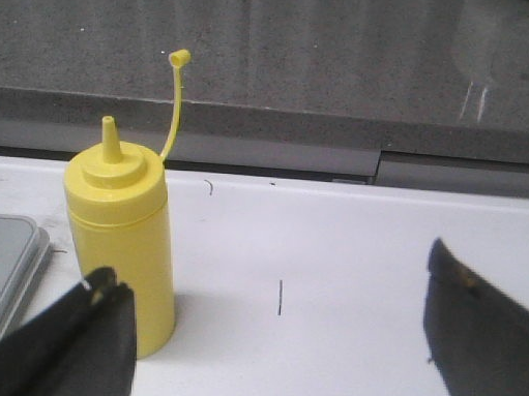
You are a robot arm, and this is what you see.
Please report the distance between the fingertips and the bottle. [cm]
20.8

